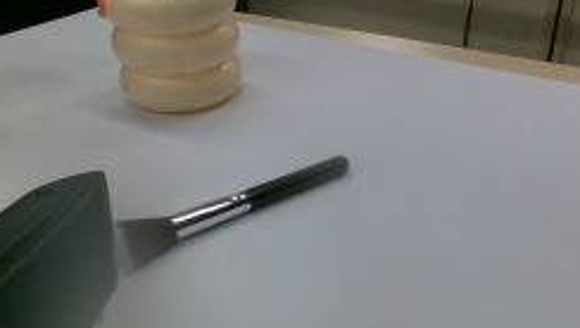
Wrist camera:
**What's the distance to point [46, 93] from the camera position (millimeters)?**
471mm.

**Looking at this photo, what's the depth of point [74, 146] (millimeters)?**
384mm.

**What's the distance from my viewpoint to point [131, 288] (millimeters)?**
257mm.

**Are the camera and point [215, 122] more than 860mm apart? Write 1 for yes and 0 for no.**
0

**If you measured straight from point [131, 288] to point [388, 310] with a ruler, what would you get (millimeters)?**
124mm.

**How far does point [333, 300] lie from the point of view of this shot (millimeters)?**
241mm.

